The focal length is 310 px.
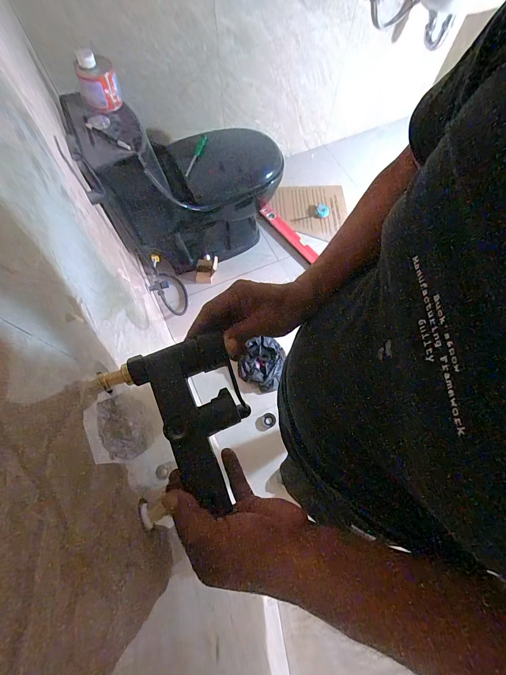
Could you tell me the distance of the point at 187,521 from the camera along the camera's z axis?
28.1 centimetres

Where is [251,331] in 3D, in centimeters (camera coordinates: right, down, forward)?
(-0.2, -0.7, 36.7)

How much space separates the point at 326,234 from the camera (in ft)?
5.091

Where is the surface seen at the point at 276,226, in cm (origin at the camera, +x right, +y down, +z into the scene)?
(11.6, -54.5, 153.1)

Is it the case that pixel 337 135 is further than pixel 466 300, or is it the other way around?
pixel 337 135

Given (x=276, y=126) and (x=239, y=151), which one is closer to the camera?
(x=239, y=151)

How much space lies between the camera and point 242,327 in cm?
36.3

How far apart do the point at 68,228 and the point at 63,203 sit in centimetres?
7.2

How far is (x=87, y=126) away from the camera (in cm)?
84.3

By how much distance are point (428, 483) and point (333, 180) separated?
2029 millimetres

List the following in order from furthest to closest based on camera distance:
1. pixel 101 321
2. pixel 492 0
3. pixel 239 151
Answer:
pixel 492 0 > pixel 239 151 > pixel 101 321

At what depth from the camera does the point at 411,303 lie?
37.0 centimetres

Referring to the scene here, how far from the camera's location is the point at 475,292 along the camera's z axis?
333mm

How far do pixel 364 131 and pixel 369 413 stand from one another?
1.975m

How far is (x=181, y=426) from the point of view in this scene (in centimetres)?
31.3

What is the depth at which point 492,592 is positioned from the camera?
246 mm

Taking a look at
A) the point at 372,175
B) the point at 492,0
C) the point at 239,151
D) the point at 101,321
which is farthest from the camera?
the point at 372,175

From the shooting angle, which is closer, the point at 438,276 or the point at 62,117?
the point at 438,276

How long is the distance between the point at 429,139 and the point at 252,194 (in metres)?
0.953

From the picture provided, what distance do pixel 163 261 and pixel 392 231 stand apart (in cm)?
109.2

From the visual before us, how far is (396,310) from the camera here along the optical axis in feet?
1.239

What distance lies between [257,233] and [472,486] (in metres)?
1.388

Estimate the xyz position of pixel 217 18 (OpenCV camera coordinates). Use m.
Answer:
(-0.129, -1.155, 1.127)
